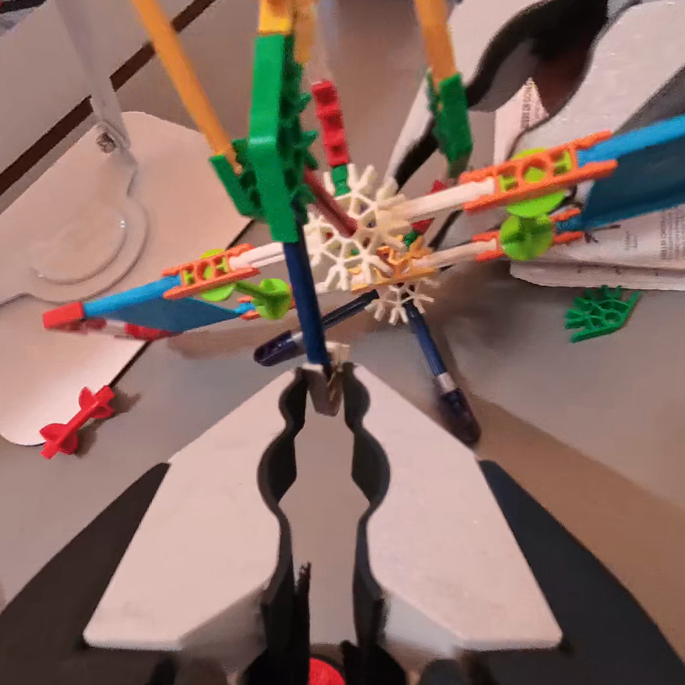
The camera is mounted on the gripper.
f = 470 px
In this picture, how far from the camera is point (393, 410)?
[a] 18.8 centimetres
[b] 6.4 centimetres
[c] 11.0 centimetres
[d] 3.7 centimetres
[c]
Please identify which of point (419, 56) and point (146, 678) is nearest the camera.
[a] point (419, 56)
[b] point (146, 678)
[b]
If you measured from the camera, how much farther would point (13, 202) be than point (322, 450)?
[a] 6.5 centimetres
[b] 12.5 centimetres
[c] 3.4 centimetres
[b]
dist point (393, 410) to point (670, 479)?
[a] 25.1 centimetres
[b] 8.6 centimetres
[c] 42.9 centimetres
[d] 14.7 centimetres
[d]
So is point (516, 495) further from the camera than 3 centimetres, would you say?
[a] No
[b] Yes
[b]
